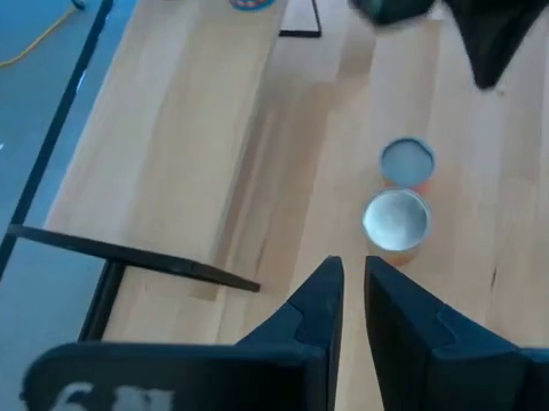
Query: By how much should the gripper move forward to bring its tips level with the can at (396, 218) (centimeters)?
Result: 25.0 cm
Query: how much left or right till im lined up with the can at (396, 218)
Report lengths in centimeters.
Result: Right by 6.9 cm
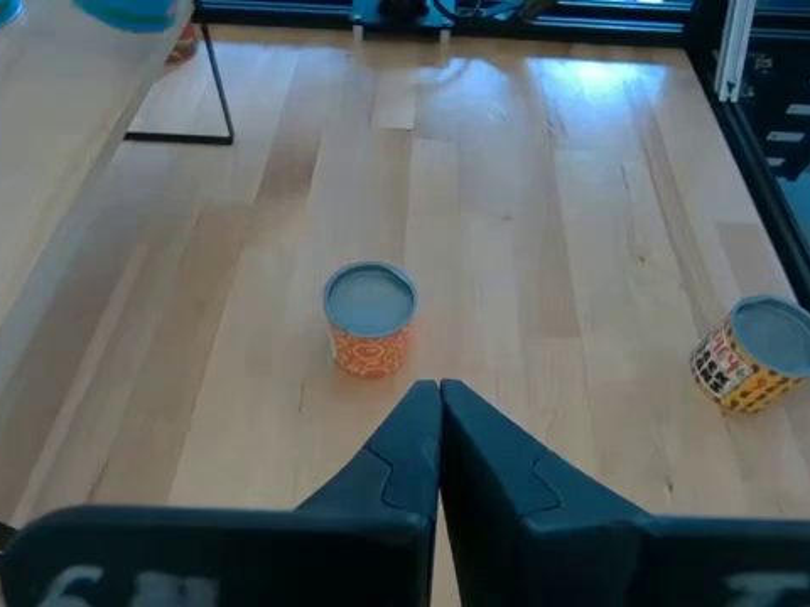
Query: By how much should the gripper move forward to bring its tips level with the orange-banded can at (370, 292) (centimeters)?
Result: 27.2 cm
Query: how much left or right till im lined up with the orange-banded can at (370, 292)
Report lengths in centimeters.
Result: Left by 2.1 cm
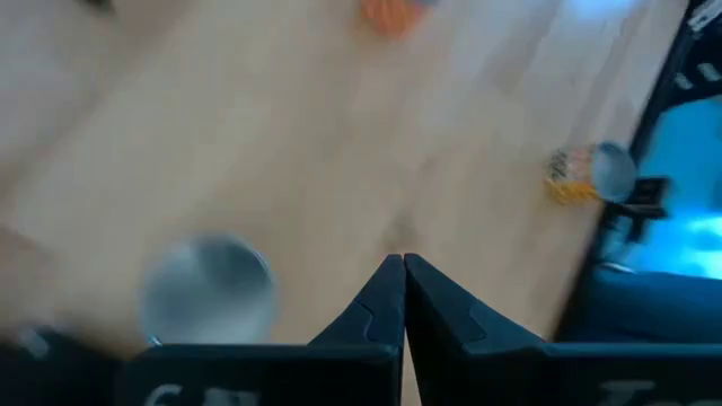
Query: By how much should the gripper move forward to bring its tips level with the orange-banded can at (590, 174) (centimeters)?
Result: 26.4 cm
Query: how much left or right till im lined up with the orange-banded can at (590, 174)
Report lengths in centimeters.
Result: Right by 22.1 cm
